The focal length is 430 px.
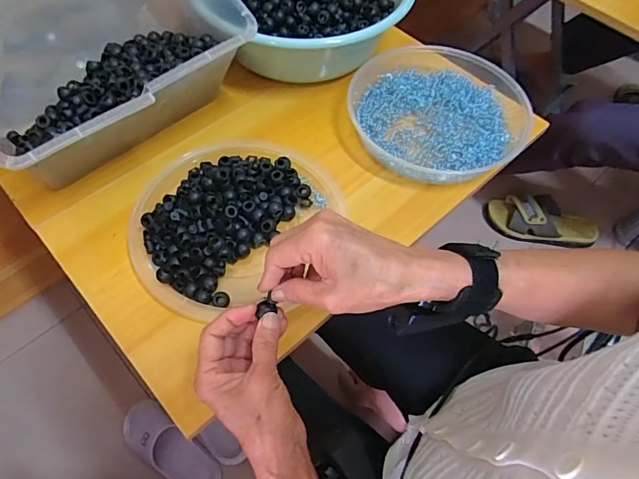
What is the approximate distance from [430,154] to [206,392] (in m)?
0.40

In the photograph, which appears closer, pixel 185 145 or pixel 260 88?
pixel 185 145

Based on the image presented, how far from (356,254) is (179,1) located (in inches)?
17.62

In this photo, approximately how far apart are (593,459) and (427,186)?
0.38 meters

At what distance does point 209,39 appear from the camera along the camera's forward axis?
52.9 centimetres

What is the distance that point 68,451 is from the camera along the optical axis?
0.80 m

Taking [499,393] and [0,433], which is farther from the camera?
[0,433]

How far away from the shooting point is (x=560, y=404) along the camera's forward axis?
245mm

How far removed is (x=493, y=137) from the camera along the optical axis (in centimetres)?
56.8

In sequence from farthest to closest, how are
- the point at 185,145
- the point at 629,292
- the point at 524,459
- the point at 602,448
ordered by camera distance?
the point at 185,145, the point at 629,292, the point at 524,459, the point at 602,448

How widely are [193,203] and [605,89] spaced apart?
4.610ft

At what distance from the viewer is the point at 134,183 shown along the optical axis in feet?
1.70

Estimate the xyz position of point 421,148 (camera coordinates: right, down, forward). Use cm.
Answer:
(12.8, -11.4, 56.2)

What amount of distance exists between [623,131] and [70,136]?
2.905 ft

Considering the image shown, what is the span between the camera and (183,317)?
428mm

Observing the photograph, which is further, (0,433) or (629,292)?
(0,433)

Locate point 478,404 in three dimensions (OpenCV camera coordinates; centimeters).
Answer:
(14.2, 14.8, 38.5)

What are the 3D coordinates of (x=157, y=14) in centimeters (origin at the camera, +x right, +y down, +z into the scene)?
(-22.0, -30.3, 59.5)

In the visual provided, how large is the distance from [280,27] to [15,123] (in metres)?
0.35

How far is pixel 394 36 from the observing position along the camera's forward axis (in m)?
0.68

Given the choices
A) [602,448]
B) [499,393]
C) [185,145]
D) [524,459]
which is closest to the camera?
[602,448]

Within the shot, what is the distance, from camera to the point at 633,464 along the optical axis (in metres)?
0.18

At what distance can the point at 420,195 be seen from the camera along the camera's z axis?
532 millimetres
